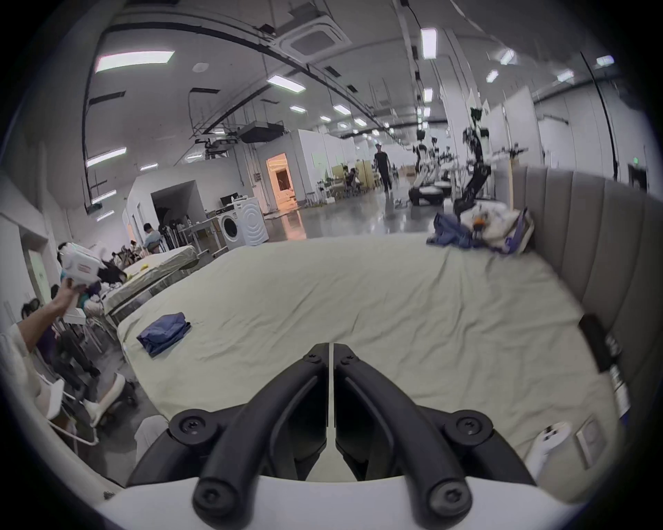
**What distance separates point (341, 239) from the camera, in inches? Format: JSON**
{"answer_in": 44.2}

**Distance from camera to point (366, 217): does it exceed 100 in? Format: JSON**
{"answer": true}

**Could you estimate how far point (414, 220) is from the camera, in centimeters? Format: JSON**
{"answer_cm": 287.9}

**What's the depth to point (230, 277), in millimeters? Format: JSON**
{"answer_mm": 943}

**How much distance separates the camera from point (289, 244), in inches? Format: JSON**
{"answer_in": 49.3}

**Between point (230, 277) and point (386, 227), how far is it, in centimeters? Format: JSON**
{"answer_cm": 244.1}

